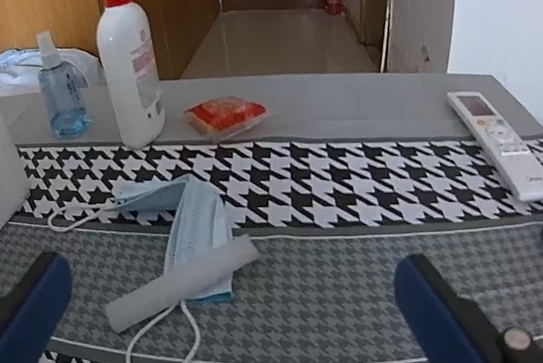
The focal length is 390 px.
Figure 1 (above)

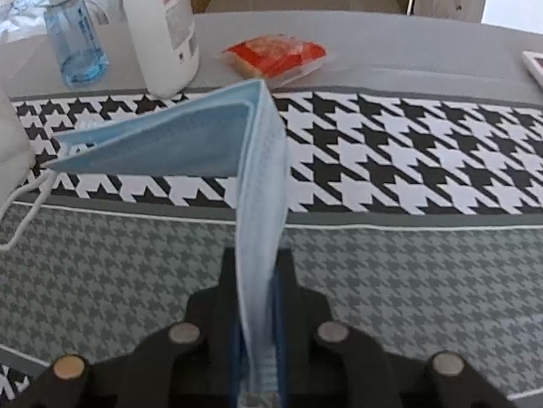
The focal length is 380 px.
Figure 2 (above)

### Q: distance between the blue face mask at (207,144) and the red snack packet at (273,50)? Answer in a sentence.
The red snack packet at (273,50) lies at a distance from the blue face mask at (207,144) of about 0.201 metres.

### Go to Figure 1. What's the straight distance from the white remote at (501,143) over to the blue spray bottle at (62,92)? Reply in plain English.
Straight-line distance, the white remote at (501,143) to the blue spray bottle at (62,92): 0.473 metres.

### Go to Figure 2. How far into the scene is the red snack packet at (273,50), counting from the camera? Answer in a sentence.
The distance between the lens and the red snack packet at (273,50) is 0.307 metres.

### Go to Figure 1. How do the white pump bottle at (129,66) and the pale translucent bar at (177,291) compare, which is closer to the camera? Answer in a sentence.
Looking at the white pump bottle at (129,66) and the pale translucent bar at (177,291), what sits nearer the lens is the pale translucent bar.

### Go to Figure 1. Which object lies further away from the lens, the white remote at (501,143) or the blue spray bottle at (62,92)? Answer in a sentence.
Given the white remote at (501,143) and the blue spray bottle at (62,92), the farther one from the lens is the blue spray bottle.

